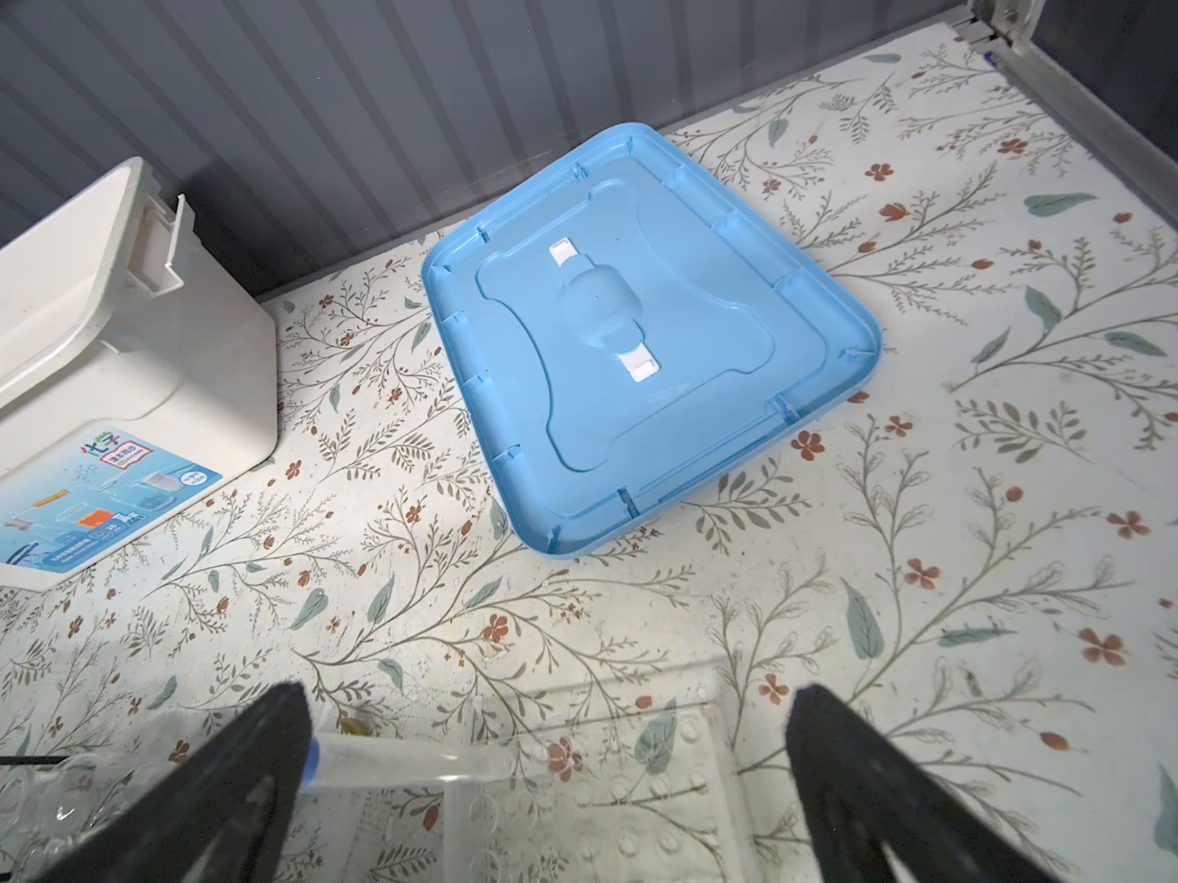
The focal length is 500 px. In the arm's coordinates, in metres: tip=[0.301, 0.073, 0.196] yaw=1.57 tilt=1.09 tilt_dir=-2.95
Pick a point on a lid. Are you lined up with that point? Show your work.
Lid: pixel (651, 335)
Going straight down, the gripper lands at: (675, 752)
Gap right in the image ≈ 0.020 m (measured parallel to the ground, though from here the point appears left of the landing spot)
Gap up in the image ≈ 0.235 m
Image right, in the arm's axes = (cos(yaw), sin(yaw)) = (cos(1.57), sin(1.57)) = (0.001, 1.000)
Image up, in the arm's axes = (-sin(yaw), cos(yaw)) = (-1.000, 0.001)
Move = gap right × image right + gap up × image up = 0.020 × (0.001, 1.000) + 0.235 × (-1.000, 0.001) = (-0.235, 0.020) m
Goal = tip + move = (0.301, 0.073) + (-0.235, 0.020) = (0.066, 0.093) m
Length of the move = √((-0.235)² + 0.020²) = 0.236 m
Lined up (within 0.02 m)? 0.236 ≥ 0.02, so no
